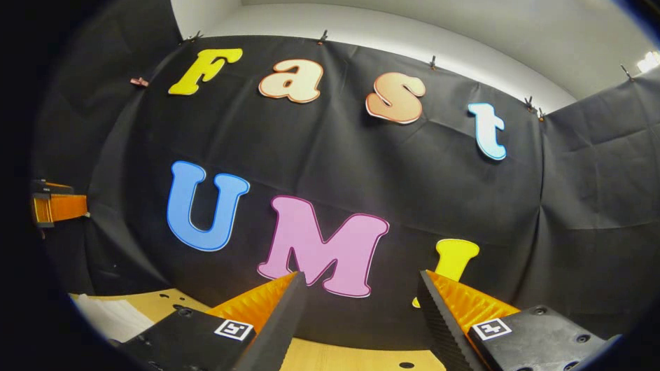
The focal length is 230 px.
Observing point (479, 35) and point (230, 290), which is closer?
point (230, 290)

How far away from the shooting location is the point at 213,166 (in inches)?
28.21

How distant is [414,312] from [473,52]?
5.953 ft

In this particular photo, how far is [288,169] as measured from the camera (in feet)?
2.399

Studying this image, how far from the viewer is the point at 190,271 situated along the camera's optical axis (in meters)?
0.701

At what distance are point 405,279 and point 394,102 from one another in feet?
2.415

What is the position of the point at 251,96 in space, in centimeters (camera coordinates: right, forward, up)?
(-31.1, 76.3, 37.5)

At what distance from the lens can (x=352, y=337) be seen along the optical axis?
65.7cm

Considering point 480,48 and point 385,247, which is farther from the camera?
point 480,48

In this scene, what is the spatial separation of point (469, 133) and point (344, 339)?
1.054 meters

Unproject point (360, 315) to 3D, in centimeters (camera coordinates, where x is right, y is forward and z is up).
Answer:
(8.8, 65.5, -51.4)

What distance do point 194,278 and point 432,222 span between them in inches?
36.61

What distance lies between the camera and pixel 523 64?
1.094 m

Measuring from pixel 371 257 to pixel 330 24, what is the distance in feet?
4.939

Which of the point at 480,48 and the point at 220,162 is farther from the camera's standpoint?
the point at 480,48

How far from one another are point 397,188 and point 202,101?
83.3cm

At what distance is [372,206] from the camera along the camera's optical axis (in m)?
0.691

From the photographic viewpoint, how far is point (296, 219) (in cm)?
69.0

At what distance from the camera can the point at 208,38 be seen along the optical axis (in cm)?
83.8

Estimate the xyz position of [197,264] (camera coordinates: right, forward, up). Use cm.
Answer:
(-51.7, 69.9, -33.8)

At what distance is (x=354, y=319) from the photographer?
0.656 metres
